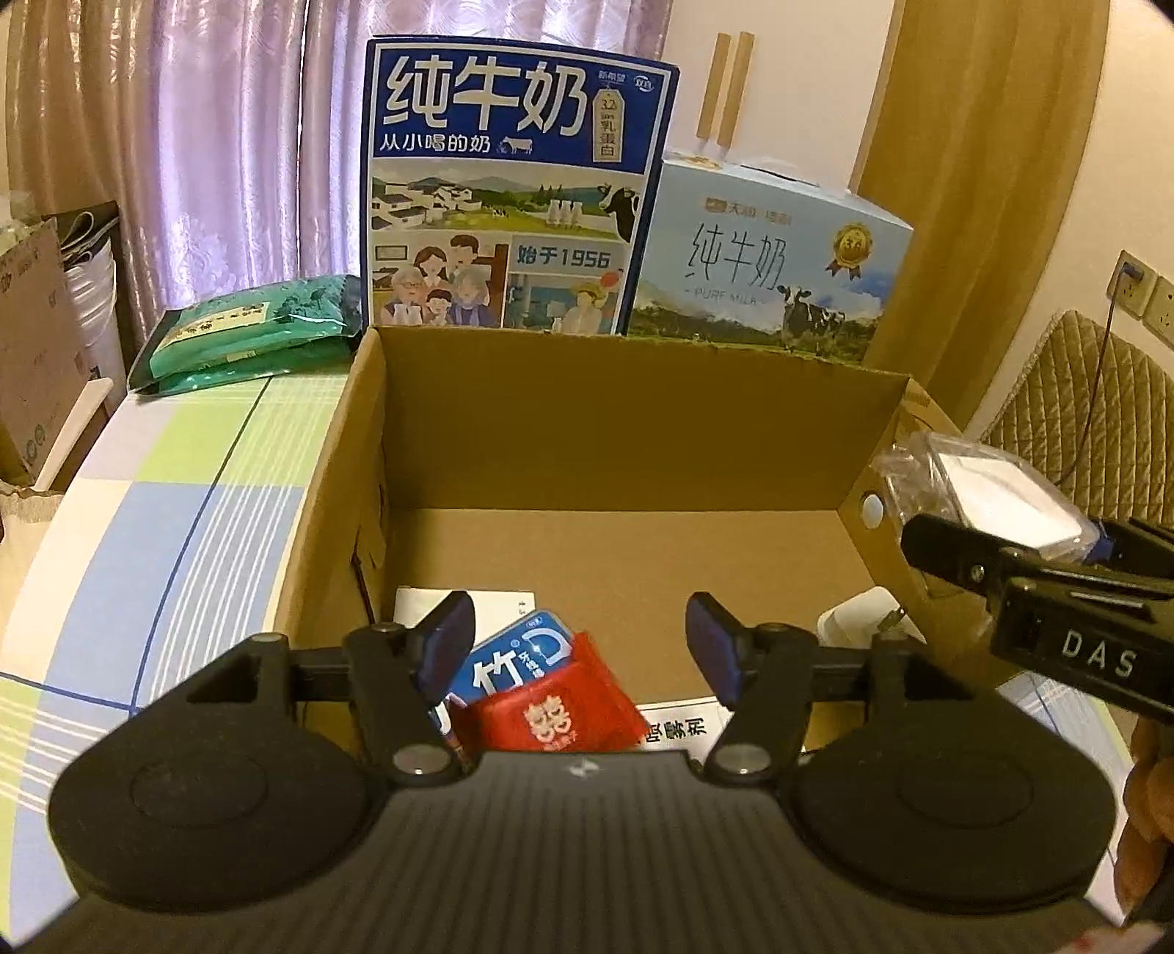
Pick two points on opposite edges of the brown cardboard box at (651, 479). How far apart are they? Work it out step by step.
True span ≈ 19.0 cm
Edge pixels: (639, 701), (660, 341)
Span in pixels = √((660 − 639)² + (701 − 341)²) = 361 px
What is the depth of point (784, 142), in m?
0.66
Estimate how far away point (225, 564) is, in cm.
27.8
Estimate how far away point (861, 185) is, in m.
0.54
